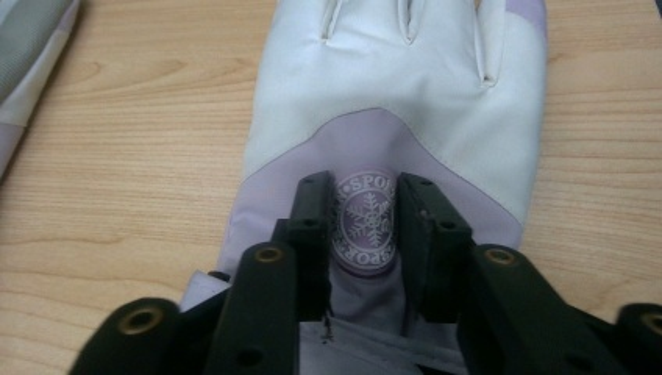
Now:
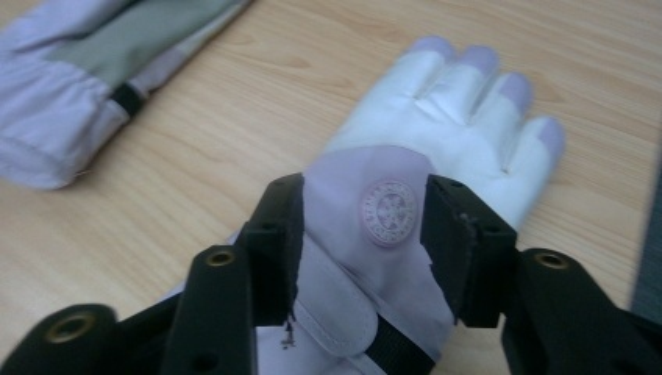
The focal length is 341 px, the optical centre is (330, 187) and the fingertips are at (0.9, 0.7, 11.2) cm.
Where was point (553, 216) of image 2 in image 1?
[569, 104]
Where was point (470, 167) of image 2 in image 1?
[442, 94]
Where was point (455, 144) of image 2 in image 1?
[407, 73]
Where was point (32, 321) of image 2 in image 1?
out of view
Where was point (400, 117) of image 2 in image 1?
[318, 74]
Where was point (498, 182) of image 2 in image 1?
[486, 97]
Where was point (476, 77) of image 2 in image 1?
out of view
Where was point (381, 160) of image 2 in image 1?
[323, 147]
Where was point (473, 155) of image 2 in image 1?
[437, 76]
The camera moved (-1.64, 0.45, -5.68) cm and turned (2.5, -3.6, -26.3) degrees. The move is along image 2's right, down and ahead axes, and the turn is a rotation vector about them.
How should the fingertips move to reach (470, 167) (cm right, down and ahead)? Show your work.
In image 1: (442, 94)
Lens distortion: small
Without the rotation = (442, 94) rotated by (-2.5, 3.6, 26.3) degrees = (492, 172)
Shift in x = 492 − 470 = 22 px
Pixels from centre = 492 − 330 = 162 px
Depth = (focal length × move right − pixels from centre × move ahead) / shift = (341 × (-1.64) − 162 × (-5.68)) / 22 = (-559.24 − (-920.16)) / 22 = 360.92 / 22 = 16.4 cm
Right of the camera = (x − centre x) × depth / focal length = (470 − 330) × 16.4 / 341 = 6.7 cm
Down from the camera = (y − centre y) × depth / focal length = (167 − 187) × 16.4 / 341 = -1.0 cm
From the fingertips = (right, down, depth) − fingertips = (6.7, -1.0, 16.4) − (0.9, 0.7, 11.2) = (5.8, -1.7, 5.2) cm
Between the fingers? no
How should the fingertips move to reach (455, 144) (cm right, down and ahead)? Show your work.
In image 1: (407, 73)
Lens distortion: small
Without the rotation = (407, 73) rotated by (-2.5, 3.6, 26.3) degrees = (468, 138)
Shift in x = 468 − 455 = 13 px
Pixels from centre = 468 − 330 = 138 px
Depth = (focal length × move right − pixels from centre × move ahead) / shift = (341 × (-1.64) − 138 × (-5.68)) / 13 = (-559.24 − (-783.84)) / 13 = 224.6 / 13 = 17.3 cm
Right of the camera = (x − centre x) × depth / focal length = (455 − 330) × 17.3 / 341 = 6.3 cm
Down from the camera = (y − centre y) × depth / focal length = (144 − 187) × 17.3 / 341 = -2.2 cm
From the fingertips = (right, down, depth) − fingertips = (6.3, -2.2, 17.3) − (0.9, 0.7, 11.2) = (5.4, -2.9, 6.1) cm
Between the fingers? no
